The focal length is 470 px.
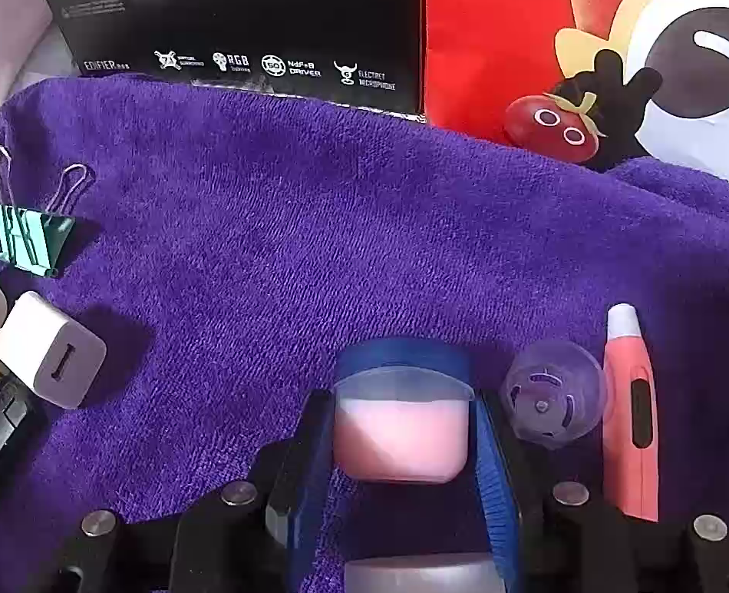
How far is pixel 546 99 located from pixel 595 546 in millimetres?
123

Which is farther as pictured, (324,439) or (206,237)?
(206,237)

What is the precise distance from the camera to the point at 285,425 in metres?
0.129

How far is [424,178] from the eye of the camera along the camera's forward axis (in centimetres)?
13.5

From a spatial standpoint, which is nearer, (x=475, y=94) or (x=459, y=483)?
(x=459, y=483)

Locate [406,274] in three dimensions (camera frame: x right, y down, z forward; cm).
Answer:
(1.3, -0.7, 14.4)

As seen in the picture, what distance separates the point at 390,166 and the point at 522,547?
0.108m

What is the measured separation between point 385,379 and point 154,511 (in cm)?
8.1

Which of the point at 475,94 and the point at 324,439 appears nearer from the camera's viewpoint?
the point at 324,439

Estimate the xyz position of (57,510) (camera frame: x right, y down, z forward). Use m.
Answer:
(-0.104, 0.071, 0.121)

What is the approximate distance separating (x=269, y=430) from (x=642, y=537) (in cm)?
9.8

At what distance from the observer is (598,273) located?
0.126 m

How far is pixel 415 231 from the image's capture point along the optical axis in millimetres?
144

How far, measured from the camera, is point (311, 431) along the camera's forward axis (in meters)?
0.100

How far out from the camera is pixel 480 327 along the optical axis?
0.135 meters

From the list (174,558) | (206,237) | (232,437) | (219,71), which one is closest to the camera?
(174,558)

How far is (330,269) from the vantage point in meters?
0.148

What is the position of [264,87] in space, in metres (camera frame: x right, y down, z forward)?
(-0.047, -0.094, 0.197)

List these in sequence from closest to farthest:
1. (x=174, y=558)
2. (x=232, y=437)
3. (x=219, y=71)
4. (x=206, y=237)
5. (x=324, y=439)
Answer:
(x=174, y=558) → (x=324, y=439) → (x=232, y=437) → (x=206, y=237) → (x=219, y=71)

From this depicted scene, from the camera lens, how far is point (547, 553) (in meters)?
0.066

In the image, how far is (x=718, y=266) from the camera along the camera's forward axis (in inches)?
4.16

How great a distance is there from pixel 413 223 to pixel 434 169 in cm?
1.9

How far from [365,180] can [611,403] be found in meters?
0.097
